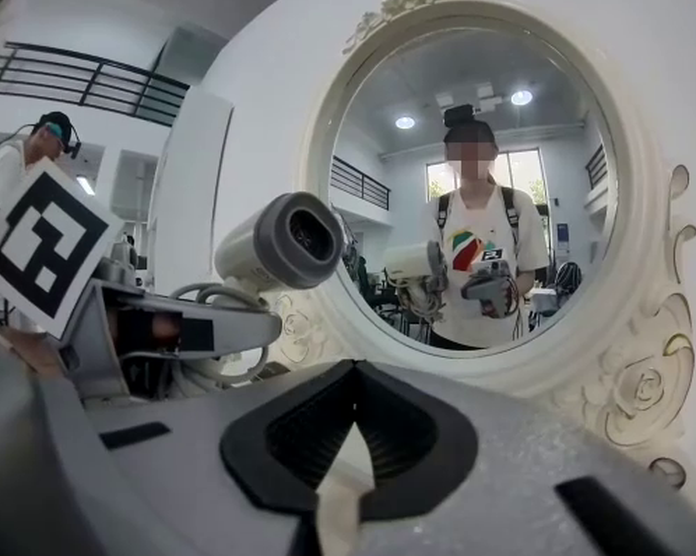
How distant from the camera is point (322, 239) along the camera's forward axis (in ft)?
0.522

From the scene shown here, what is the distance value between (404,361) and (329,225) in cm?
19.9

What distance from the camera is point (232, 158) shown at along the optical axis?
29.49 inches

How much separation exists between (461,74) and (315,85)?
1.045 ft

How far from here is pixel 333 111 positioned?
349mm

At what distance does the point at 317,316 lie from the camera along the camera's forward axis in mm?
372

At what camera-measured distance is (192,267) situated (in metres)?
0.840

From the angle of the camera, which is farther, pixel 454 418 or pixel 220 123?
pixel 220 123

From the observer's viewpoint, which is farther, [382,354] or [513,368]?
[382,354]

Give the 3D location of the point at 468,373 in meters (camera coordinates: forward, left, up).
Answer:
(0.209, -0.134, -0.110)

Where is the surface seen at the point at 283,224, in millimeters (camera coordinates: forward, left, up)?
(126, 41, 33)

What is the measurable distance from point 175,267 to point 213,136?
655mm

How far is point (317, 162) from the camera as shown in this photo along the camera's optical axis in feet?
1.211

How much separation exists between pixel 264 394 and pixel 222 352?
0.061 meters

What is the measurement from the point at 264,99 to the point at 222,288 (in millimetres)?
723

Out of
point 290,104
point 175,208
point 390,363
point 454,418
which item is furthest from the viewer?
point 175,208

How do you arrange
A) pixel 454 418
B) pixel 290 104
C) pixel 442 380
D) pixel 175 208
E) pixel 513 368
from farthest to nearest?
pixel 175 208 > pixel 290 104 > pixel 513 368 > pixel 442 380 > pixel 454 418

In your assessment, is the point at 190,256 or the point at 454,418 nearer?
the point at 454,418

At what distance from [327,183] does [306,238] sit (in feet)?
0.885

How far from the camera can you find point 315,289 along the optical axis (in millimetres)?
353

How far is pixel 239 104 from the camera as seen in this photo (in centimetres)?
75.4

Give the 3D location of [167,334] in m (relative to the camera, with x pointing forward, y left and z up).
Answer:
(0.093, 0.097, -0.032)

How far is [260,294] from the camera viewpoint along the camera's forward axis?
18.0 centimetres
